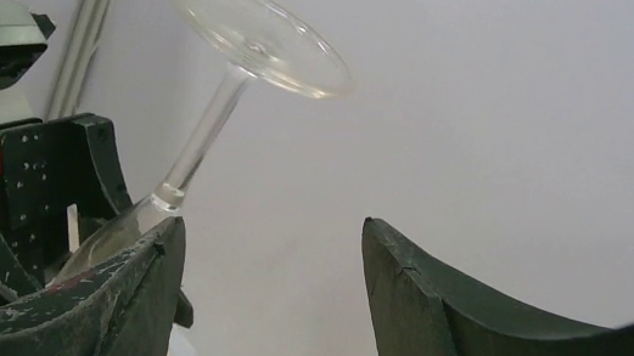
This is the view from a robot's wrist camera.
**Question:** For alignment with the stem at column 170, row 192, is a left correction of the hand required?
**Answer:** yes

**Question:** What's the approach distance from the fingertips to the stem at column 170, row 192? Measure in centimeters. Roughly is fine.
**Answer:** 3 cm

